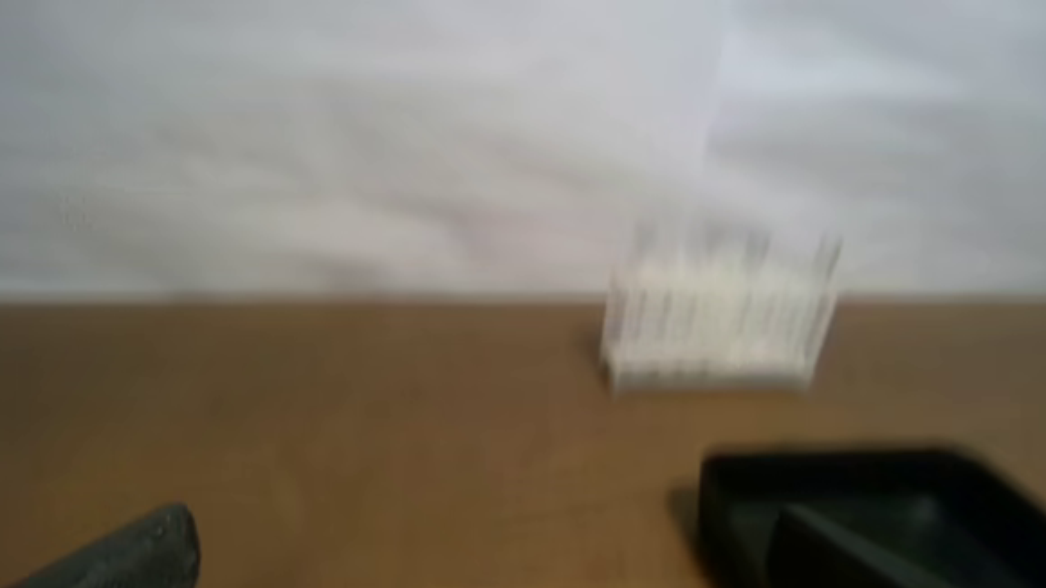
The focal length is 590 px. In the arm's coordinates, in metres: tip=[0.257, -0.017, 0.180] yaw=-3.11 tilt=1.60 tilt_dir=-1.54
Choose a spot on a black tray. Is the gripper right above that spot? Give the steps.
Black tray: at (913, 505)
Going straight down, the gripper lands: below the picture
Offset right in the picture ≈ 0.272 m
Offset up in the picture ≈ 0.234 m
Picture right, in the arm's axes = (cos(yaw), sin(yaw)) = (cos(-3.11), sin(-3.11)) = (-1.000, -0.032)
Picture up, in the arm's axes = (-sin(yaw), cos(yaw)) = (0.032, -1.000)
Move = offset right * picture right + offset up * picture up = 0.272 * (-1.000, -0.032) + 0.234 * (0.032, -1.000) = (-0.265, -0.243) m
Target = tip + move = (0.257, -0.017) + (-0.265, -0.243) = (-0.008, -0.260) m
Distance to move = sqrt((-0.265)^2 + (-0.243)^2) = 0.360 m
Lined up (within 0.02 m)? 0.360 >= 0.02, so no
